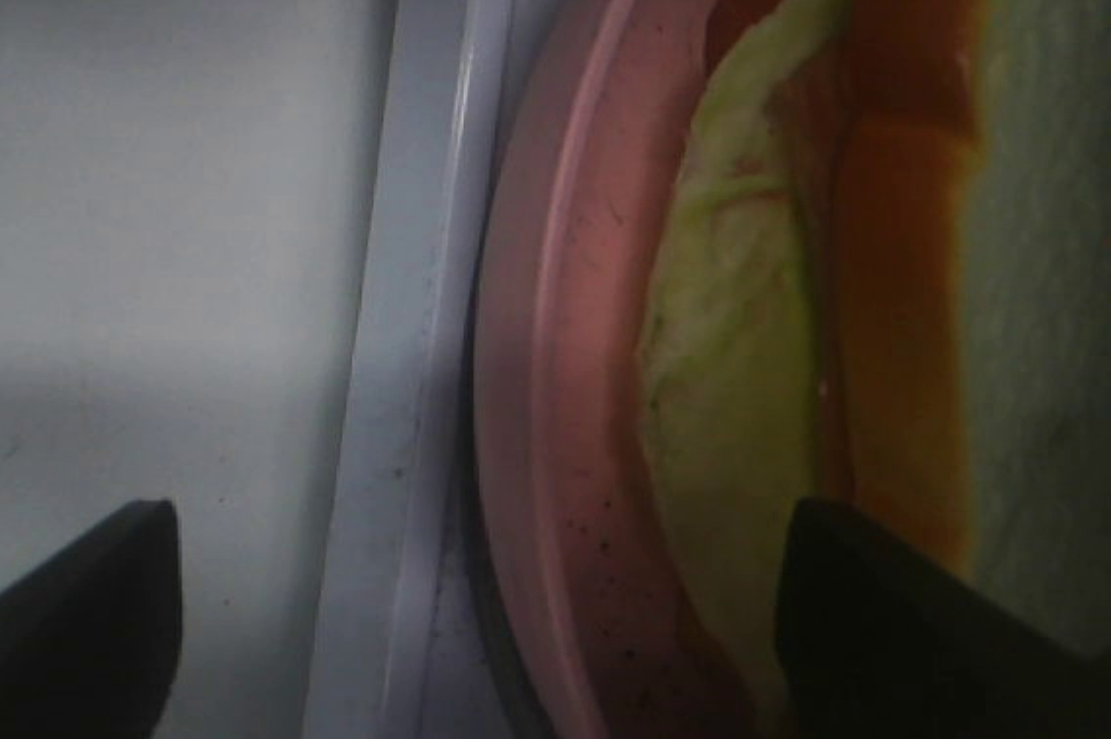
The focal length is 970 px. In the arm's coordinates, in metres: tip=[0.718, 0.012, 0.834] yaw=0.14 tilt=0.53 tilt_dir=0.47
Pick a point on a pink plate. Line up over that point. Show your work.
Pink plate: pixel (613, 634)
Going straight down, the gripper lands at: (261, 396)
Gap right in the image ~ 0.036 m
Gap up in the image ~ -0.027 m
Image right, in the arm's axes = (cos(yaw), sin(yaw)) = (cos(0.14), sin(0.14)) = (0.990, 0.140)
Image up, in the arm's axes = (-sin(yaw), cos(yaw)) = (-0.140, 0.990)
Move = gap right * image right + gap up * image up = 0.036 * (0.990, 0.140) + (-0.027) * (-0.140, 0.990) = (0.039, -0.022) m
Target = tip + move = (0.718, 0.012) + (0.039, -0.022) = (0.757, -0.010) m
Distance to move = sqrt(0.039**2 + (-0.022)**2) = 0.045 m
Lined up already (within 0.02 m)? 0.045 >= 0.02, so no
